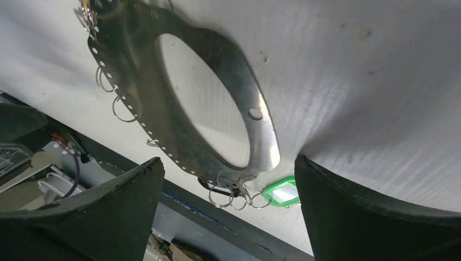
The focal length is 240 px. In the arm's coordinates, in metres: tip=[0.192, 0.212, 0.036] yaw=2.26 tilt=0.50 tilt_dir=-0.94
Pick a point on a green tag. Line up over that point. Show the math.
Green tag: at (279, 193)
Spot straight below the gripper: (243, 138)
Gap right in the picture ≈ 0.033 m
Gap up in the picture ≈ -0.051 m
Picture right, in the arm's axes = (cos(yaw), sin(yaw)) = (cos(2.26), sin(2.26)) = (-0.636, 0.772)
Picture up, in the arm's axes = (-sin(yaw), cos(yaw)) = (-0.772, -0.636)
Move = gap right × picture right + gap up × picture up = 0.033 × (-0.636, 0.772) + (-0.051) × (-0.772, -0.636) = (0.018, 0.058) m
Target = tip + move = (0.192, 0.212) + (0.018, 0.058) = (0.210, 0.270) m
Length of the move = √(0.018² + 0.058²) = 0.061 m
Lined up before the move (within 0.02 m)? 0.061 ≥ 0.02, so no
